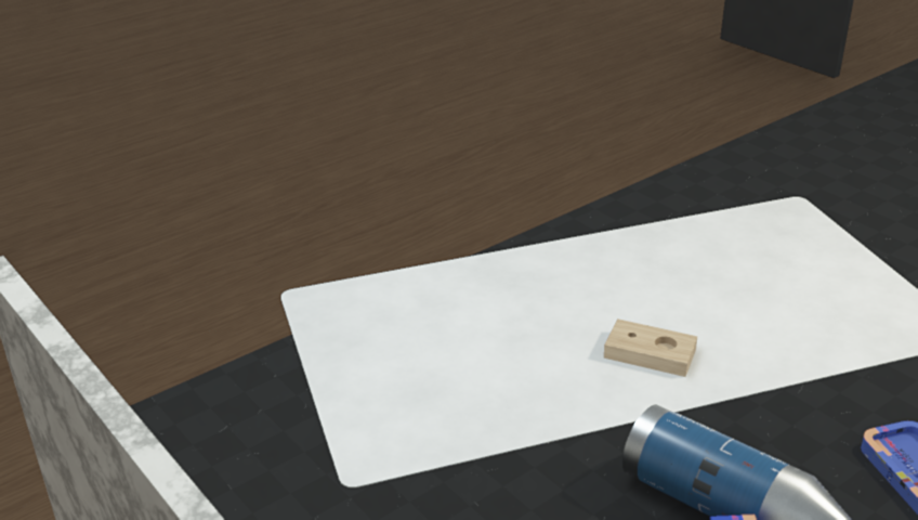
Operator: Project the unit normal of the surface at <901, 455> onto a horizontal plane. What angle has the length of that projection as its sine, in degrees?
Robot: 0°.
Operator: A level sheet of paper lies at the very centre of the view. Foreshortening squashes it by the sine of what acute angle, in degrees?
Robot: 32°.
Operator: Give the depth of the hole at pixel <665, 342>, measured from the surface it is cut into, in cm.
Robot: 1 cm.
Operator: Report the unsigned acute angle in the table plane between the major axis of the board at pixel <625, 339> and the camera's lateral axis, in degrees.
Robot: 23°.
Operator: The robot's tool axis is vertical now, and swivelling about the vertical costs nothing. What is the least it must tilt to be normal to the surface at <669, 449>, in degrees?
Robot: 41°.
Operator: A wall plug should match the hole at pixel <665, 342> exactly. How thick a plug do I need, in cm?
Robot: 2 cm.
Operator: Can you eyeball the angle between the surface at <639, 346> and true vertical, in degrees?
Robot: 89°.
